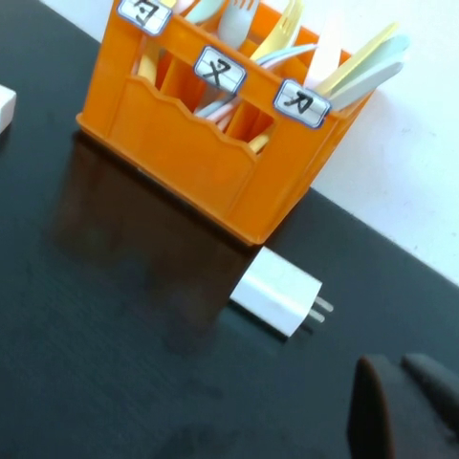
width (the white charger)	50 mm
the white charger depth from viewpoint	404 mm
